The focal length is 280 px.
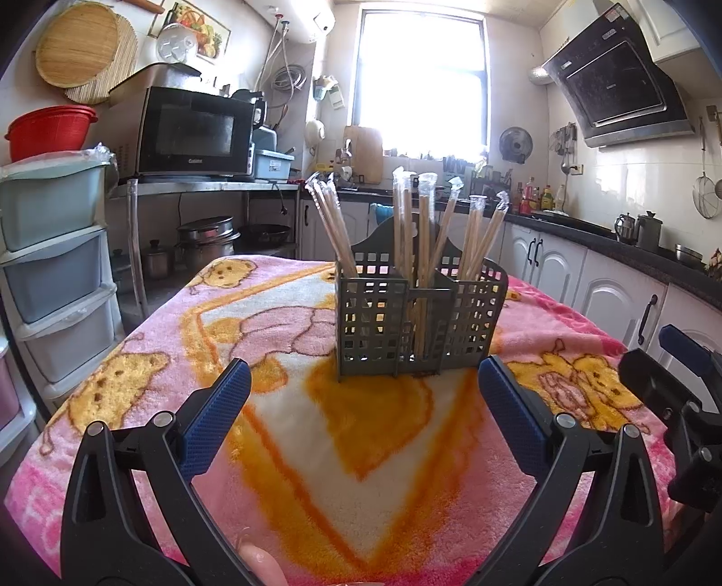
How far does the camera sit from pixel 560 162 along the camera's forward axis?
1.532 metres

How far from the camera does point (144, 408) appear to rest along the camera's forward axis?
18.0cm

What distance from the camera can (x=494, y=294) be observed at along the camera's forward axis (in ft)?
0.872

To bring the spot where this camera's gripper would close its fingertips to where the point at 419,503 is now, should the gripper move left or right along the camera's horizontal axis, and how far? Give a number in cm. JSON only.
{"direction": "right", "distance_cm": 3.9}

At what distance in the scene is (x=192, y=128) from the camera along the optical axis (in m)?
0.598

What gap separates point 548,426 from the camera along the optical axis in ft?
0.202

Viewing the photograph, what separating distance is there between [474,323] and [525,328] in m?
0.199

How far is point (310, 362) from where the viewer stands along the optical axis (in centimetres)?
29.2

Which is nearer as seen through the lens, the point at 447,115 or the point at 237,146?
the point at 237,146

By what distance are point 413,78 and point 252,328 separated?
7.913 ft

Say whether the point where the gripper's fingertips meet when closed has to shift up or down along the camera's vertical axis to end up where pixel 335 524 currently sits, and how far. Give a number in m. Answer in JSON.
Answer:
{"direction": "down", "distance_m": 0.110}

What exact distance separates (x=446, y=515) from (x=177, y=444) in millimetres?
166

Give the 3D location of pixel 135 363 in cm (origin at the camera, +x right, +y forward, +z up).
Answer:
(-26.0, 23.5, -8.7)

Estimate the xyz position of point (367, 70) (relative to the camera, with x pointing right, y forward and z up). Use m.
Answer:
(0.057, 1.855, 1.863)

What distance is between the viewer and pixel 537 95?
1.559 m

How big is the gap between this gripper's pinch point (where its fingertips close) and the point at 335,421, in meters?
0.115

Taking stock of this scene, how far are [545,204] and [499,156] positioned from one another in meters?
0.543

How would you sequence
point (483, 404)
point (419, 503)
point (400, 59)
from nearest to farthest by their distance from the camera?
point (419, 503) < point (483, 404) < point (400, 59)

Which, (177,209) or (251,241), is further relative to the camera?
(251,241)

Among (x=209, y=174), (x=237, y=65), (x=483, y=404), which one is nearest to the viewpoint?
(x=483, y=404)

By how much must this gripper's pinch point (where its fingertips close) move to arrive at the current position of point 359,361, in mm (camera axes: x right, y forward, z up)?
(-1, 139, -38)

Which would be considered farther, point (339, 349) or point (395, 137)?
point (395, 137)

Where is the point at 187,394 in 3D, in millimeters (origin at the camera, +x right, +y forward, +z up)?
(-165, 214, -102)

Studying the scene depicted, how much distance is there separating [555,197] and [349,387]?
6.897 feet

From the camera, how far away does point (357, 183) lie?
2017 mm

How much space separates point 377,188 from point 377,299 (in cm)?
195.9

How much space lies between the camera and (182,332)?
313mm
